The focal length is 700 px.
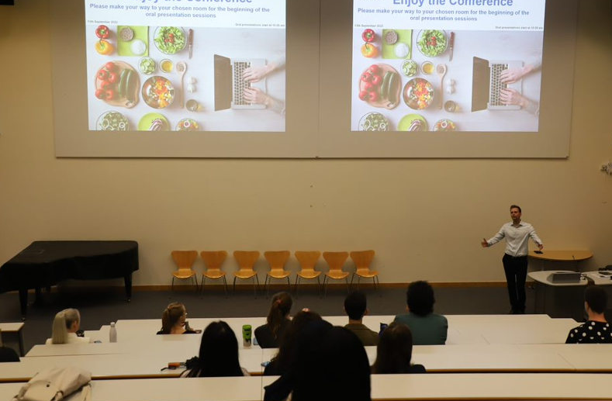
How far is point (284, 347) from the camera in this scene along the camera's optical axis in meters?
4.47

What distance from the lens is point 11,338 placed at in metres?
6.80

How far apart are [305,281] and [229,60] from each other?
3.30 metres

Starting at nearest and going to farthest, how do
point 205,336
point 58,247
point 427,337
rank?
point 205,336, point 427,337, point 58,247

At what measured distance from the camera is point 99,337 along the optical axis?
6.19m

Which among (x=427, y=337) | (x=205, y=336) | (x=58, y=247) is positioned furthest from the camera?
(x=58, y=247)

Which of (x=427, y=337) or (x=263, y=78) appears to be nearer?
(x=427, y=337)

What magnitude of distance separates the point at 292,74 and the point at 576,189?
4.41 meters

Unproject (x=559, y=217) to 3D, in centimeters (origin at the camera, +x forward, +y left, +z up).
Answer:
(1006, -368, -25)

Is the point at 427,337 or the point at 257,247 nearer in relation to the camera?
the point at 427,337

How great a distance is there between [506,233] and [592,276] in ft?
3.80

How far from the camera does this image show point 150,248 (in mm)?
9863

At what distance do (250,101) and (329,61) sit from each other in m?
1.20

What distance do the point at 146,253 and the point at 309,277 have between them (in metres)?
2.33

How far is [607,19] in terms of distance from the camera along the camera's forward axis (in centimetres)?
971

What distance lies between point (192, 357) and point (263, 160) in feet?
16.4

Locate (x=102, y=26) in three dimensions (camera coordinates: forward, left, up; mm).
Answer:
(9389, 2729, 2325)

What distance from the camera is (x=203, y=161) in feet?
31.8

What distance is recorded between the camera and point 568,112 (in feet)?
32.2

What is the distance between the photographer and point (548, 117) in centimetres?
982

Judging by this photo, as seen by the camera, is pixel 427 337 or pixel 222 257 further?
pixel 222 257

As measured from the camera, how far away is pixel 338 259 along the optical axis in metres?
9.90

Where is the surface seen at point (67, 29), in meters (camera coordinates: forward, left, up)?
(9.35, 3.17, 2.27)
